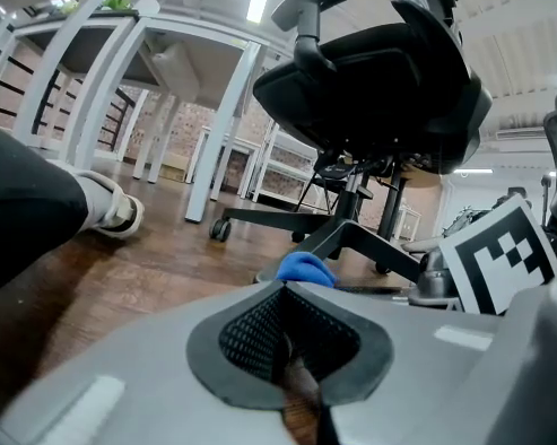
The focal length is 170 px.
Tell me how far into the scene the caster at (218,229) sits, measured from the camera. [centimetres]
Estimated at 47.5cm.
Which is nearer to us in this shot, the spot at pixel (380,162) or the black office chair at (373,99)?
The black office chair at (373,99) is the nearer one.
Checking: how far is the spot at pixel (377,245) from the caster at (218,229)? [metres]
Somewhere around 0.419m.
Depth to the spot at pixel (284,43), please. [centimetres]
188.1cm, roughly.
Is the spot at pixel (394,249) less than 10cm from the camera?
no
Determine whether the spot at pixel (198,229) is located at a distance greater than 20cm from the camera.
yes
